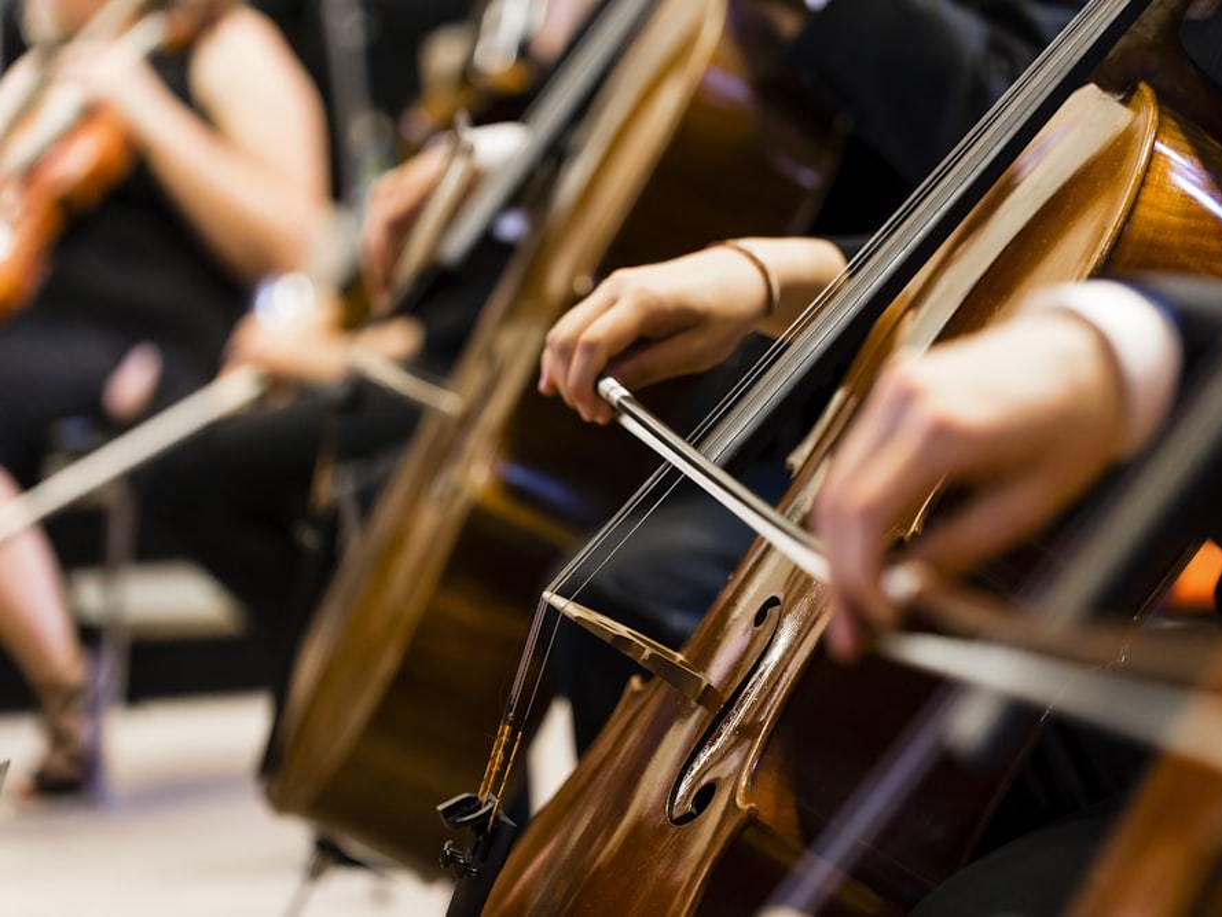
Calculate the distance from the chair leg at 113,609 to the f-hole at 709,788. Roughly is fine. They're about 1.4 m apart.
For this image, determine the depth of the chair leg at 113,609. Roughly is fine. It's about 2.4 m away.
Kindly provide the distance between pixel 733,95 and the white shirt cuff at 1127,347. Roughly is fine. Approximately 0.7 m.
